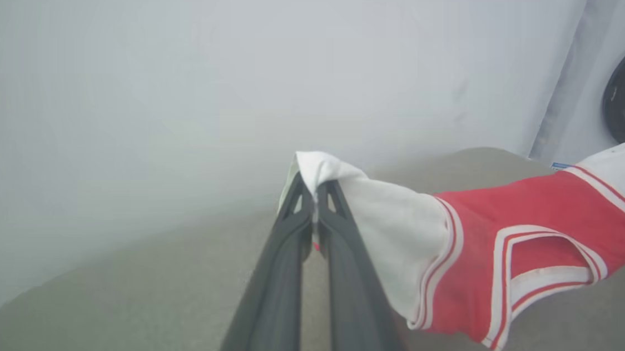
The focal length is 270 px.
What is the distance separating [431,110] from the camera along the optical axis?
75.0 cm

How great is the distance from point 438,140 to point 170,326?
2.589ft

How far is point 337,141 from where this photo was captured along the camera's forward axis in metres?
0.70

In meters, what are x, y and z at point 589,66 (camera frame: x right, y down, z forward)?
(0.919, -0.358, 0.799)

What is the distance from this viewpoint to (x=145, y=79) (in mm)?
494

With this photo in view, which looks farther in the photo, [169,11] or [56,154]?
[56,154]

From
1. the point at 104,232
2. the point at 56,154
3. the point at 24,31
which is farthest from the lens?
the point at 104,232

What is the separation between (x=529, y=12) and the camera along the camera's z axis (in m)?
0.70

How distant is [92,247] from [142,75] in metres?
0.41

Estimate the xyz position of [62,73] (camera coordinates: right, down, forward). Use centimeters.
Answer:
(-42.3, -17.3, 44.9)

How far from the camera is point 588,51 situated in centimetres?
78.9

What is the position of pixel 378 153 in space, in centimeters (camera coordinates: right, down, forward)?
(18.8, -6.4, 76.0)

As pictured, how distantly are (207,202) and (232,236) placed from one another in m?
0.20

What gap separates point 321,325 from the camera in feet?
1.08

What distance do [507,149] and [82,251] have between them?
1301 mm

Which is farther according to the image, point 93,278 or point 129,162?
point 129,162

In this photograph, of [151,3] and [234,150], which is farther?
[234,150]

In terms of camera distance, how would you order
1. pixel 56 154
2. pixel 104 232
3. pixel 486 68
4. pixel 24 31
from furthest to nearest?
pixel 486 68 → pixel 104 232 → pixel 56 154 → pixel 24 31

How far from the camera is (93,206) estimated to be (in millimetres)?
577

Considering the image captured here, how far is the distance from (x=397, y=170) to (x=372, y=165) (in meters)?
0.10

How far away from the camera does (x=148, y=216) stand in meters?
0.63

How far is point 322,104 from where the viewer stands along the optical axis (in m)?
0.63

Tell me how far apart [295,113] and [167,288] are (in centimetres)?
41.1
